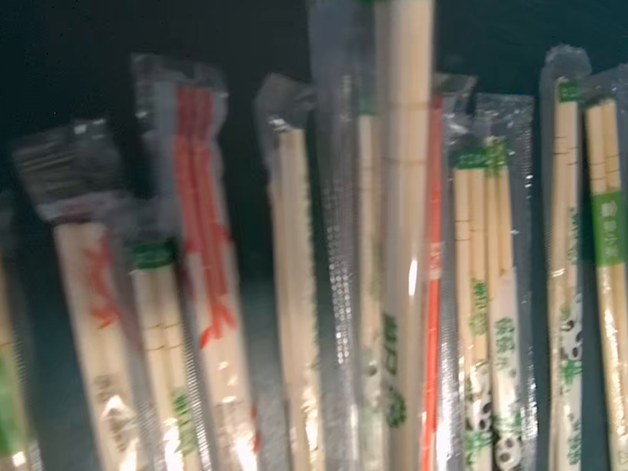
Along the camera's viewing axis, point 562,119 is 16 centimeters out.
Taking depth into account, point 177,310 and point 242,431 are 4 centimeters apart.
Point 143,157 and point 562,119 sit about 14 centimeters from each other.
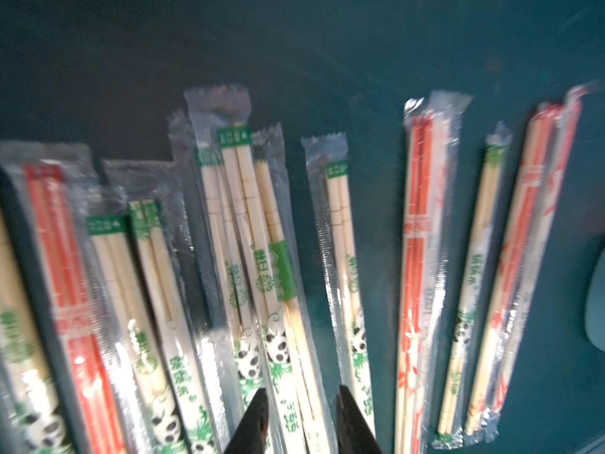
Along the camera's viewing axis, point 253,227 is 11 centimeters out.
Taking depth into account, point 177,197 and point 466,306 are 18 centimeters apart.
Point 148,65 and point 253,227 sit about 6 centimeters from each other.
